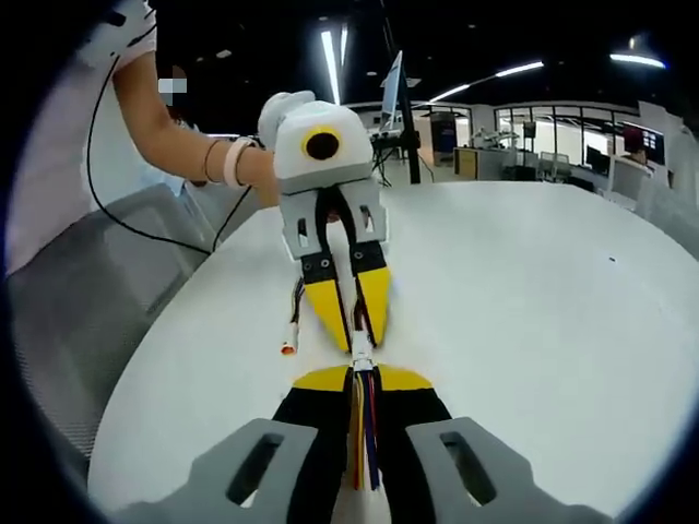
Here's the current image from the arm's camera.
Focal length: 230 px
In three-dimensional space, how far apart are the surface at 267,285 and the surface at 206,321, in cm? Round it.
~8 centimetres
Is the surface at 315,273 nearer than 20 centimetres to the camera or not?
yes
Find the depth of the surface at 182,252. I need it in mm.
~300 millimetres
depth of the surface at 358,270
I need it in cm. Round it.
~15 centimetres
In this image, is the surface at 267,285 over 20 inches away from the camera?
no
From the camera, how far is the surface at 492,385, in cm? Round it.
~11 centimetres
